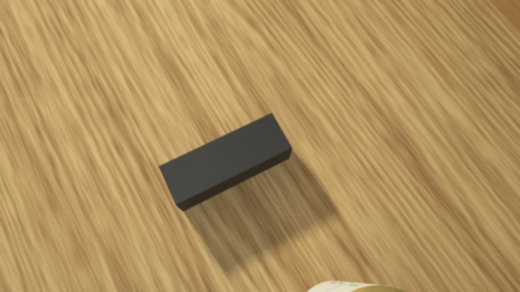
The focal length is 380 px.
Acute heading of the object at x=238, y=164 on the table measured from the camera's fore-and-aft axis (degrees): 61
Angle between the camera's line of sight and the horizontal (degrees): 71
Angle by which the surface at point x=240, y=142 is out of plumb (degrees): 90
